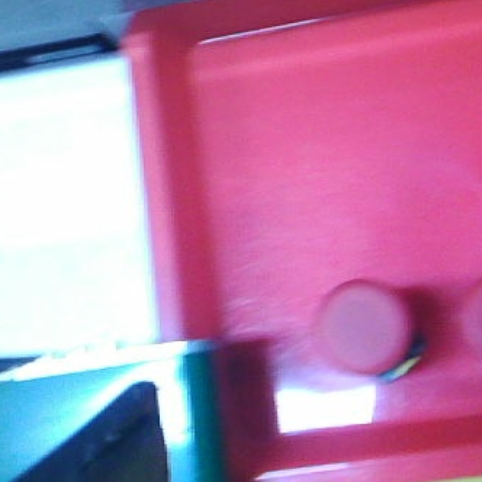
Input: Does the red button seen at column 363, row 328 measure less than 2 cm from side to side?
Output: no
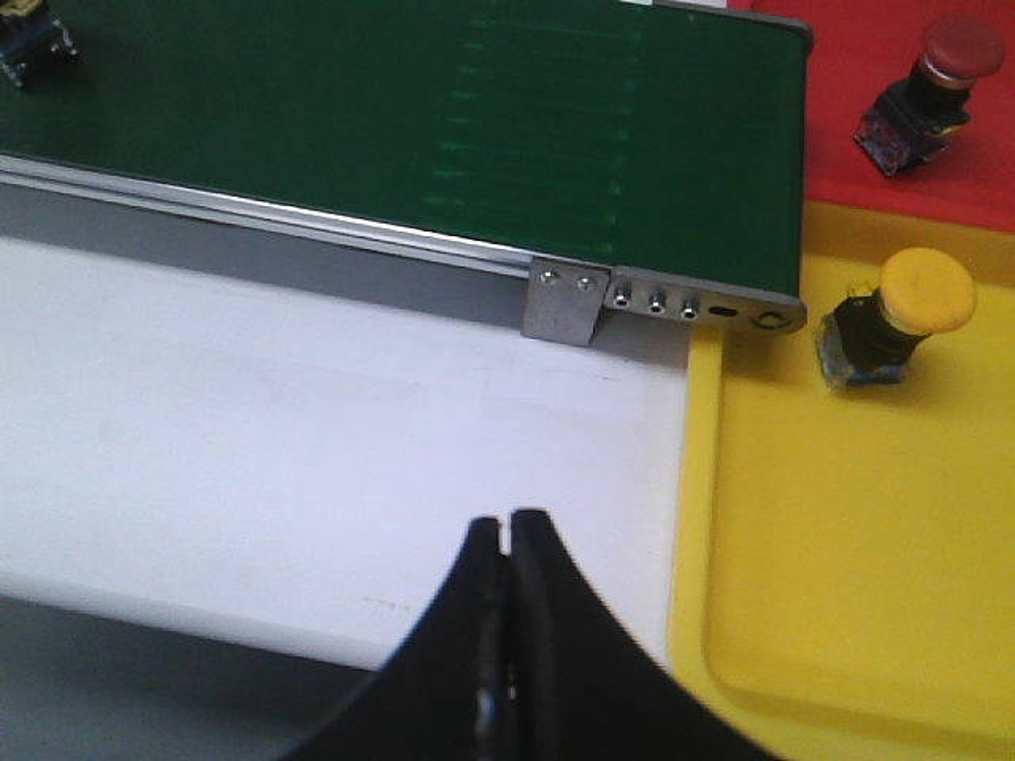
Input: Does the yellow button seen at column 928, row 292 measure less than 2 cm from side to side?
Output: no
